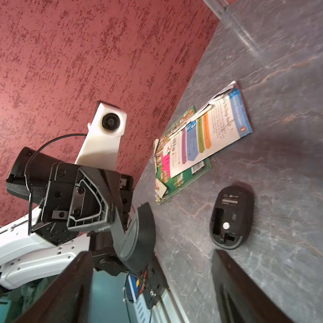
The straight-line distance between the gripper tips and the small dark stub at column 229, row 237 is 0.23 m.
